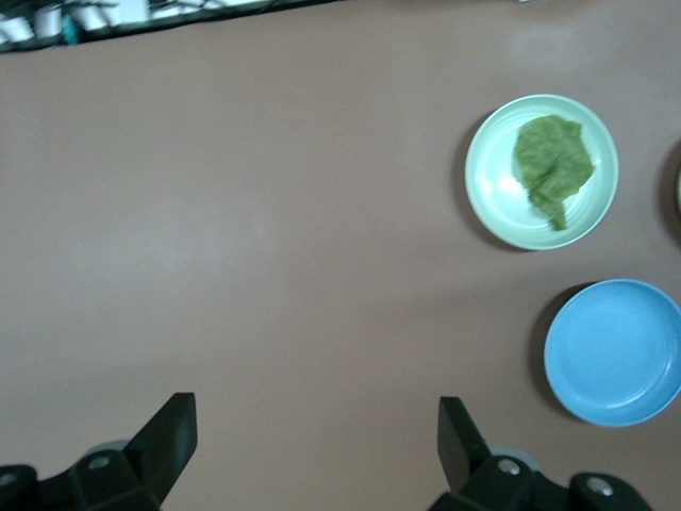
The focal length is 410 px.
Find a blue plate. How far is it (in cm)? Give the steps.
Pixel: (624, 351)
Edge pixels: (612, 280), (612, 427)
Apparent span = 427 - 280 = 147 px
True span ~ 19.6 cm
Depth = focal length * true span / apparent span = 410 * 19.6 / 147 = 54.7 cm
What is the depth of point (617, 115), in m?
0.558
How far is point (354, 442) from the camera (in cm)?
56.7
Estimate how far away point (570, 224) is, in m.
0.550
